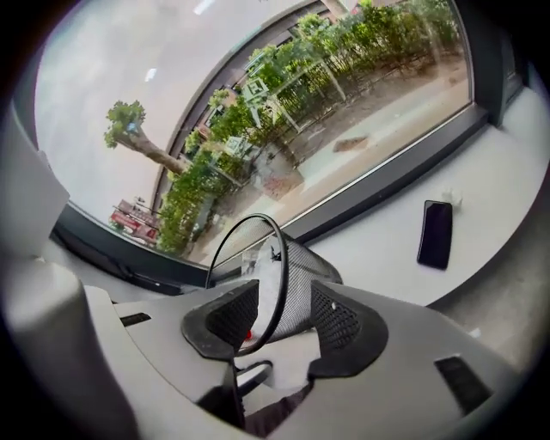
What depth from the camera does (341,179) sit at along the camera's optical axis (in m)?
0.333

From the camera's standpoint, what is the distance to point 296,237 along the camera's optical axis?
0.372m

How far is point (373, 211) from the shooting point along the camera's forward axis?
29.1 cm

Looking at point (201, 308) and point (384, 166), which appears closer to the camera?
point (201, 308)

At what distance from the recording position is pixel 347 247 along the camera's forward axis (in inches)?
12.09

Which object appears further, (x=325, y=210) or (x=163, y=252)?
(x=163, y=252)

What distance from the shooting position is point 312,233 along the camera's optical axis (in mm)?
360

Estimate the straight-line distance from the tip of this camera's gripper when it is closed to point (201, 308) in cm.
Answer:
6.4

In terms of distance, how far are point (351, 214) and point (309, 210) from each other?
11.6 cm

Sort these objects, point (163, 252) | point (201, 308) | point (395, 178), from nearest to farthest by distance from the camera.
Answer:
1. point (201, 308)
2. point (395, 178)
3. point (163, 252)

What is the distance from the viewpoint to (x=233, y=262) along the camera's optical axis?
559 mm

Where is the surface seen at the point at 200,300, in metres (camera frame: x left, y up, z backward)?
(0.045, -0.047, -0.060)

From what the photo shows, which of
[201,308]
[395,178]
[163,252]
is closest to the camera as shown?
[201,308]

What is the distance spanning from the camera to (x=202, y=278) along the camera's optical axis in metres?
0.632

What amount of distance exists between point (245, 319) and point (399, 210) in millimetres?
370

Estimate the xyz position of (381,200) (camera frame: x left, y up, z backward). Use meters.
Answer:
(-0.262, 0.046, -0.279)

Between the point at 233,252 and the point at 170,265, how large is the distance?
357 mm

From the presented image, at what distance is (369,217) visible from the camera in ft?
0.962

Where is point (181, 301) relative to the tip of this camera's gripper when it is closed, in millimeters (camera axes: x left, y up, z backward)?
(48, 7, 51)

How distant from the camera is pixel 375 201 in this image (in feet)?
0.925

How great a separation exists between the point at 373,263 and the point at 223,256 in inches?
25.41

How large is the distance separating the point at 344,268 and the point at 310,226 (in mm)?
141

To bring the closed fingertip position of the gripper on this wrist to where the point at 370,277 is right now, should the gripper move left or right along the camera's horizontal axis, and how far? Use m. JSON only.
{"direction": "right", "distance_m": 0.214}

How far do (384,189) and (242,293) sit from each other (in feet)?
1.145

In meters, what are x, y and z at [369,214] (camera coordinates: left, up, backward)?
(-0.233, 0.011, -0.298)

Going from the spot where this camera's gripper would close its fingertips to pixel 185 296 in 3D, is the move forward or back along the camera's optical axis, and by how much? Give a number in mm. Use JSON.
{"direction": "back", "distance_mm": 47}
